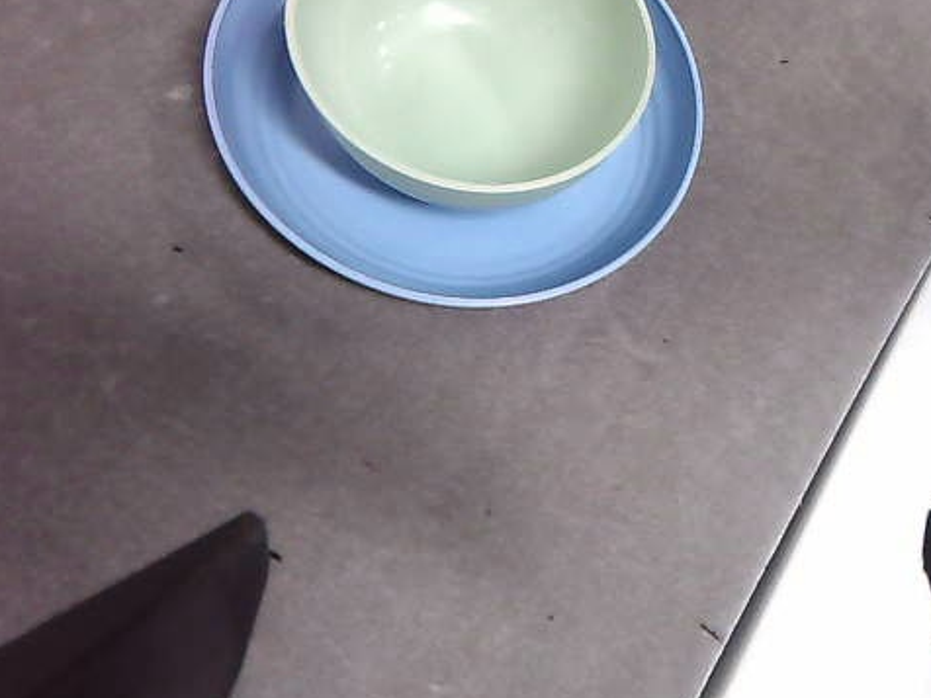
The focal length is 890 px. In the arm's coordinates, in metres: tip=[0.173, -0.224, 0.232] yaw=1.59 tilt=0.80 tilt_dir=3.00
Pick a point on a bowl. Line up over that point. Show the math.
Bowl: at (470, 36)
Where the gripper would land: (509, 652)
Offset right in the picture ≈ -0.028 m
Offset up in the picture ≈ 0.252 m
Picture right, in the arm's axes = (cos(yaw), sin(yaw)) = (cos(1.59), sin(1.59)) = (-0.019, 1.000)
Picture up, in the arm's axes = (-sin(yaw), cos(yaw)) = (-1.000, -0.019)
Move = offset right * picture right + offset up * picture up = -0.028 * (-0.019, 1.000) + 0.252 * (-1.000, -0.019) = (-0.251, -0.033) m
Goal = tip + move = (0.173, -0.224) + (-0.251, -0.033) = (-0.078, -0.257) m
Distance to move = sqrt((-0.251)^2 + (-0.033)^2) = 0.253 m
Lined up before the move (within 0.02 m)? 0.253 >= 0.02, so no
